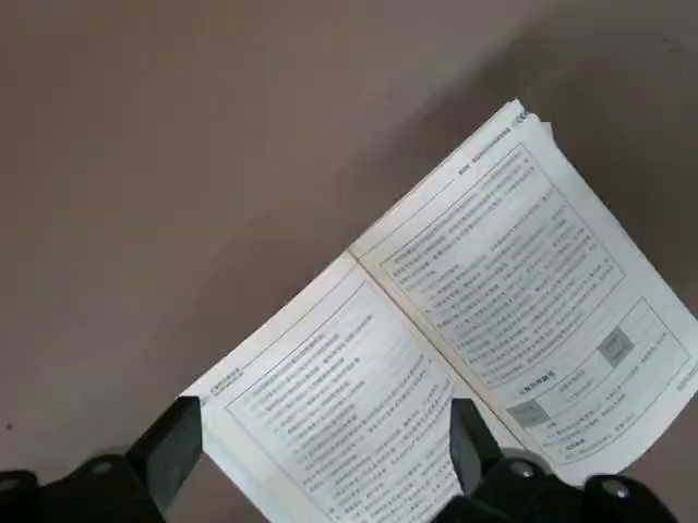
Looking at this photo, what's the depth of point column 533, row 123? Roughly 28.0 cm.
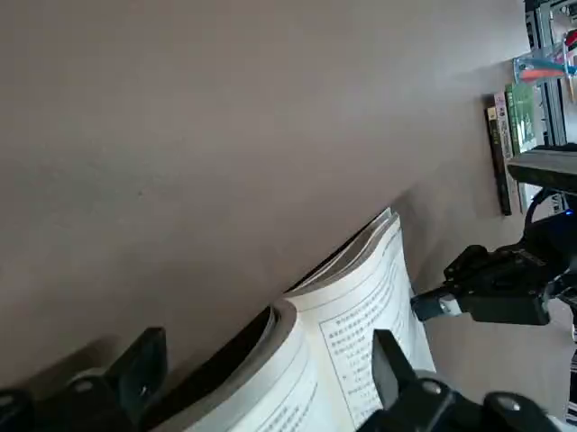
Looking at this photo, what's the depth of point column 368, row 57? Roughly 34.1 cm.
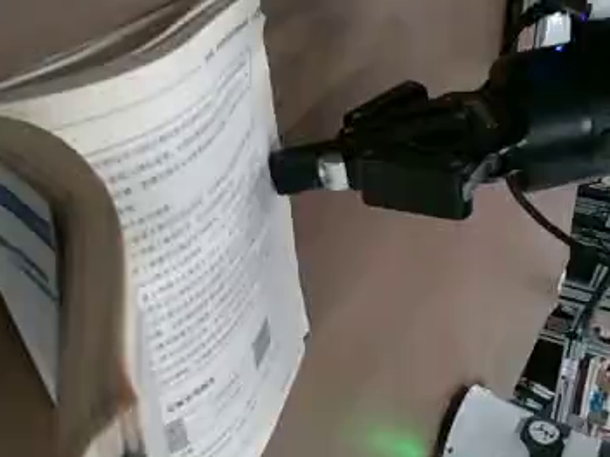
Looking at this photo, what's the depth of point column 245, row 89? Roughly 30.5 cm.
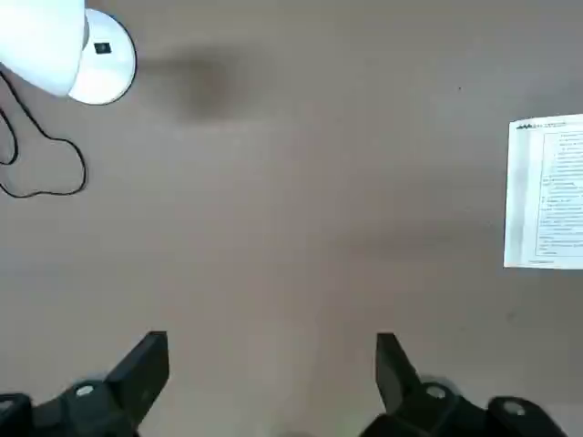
Looking at this photo, what's the depth of point column 116, row 213? Roughly 61.0 cm.
